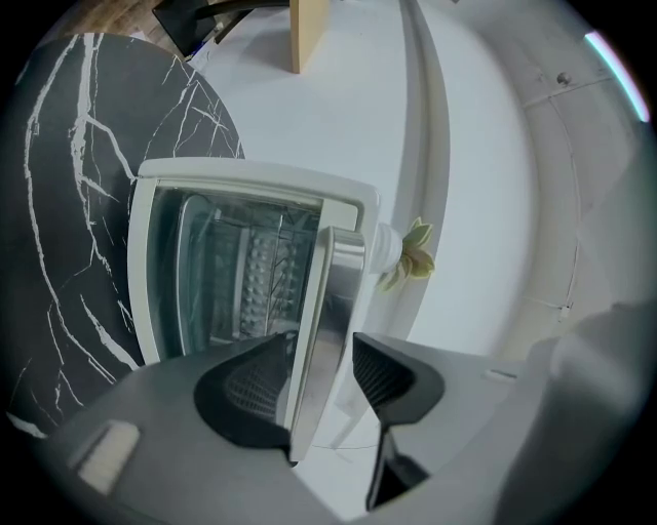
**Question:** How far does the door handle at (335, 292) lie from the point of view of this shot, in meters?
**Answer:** Close to 0.077 m.

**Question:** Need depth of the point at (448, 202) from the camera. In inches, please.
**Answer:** Its depth is about 21.2 in.

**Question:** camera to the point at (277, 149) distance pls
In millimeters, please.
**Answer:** 553 mm from the camera.

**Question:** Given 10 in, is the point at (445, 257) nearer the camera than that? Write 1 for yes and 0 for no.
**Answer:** 0

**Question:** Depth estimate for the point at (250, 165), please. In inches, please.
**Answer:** I'd say 4.1 in.

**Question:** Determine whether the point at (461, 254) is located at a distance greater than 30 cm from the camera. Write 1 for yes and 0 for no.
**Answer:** 1

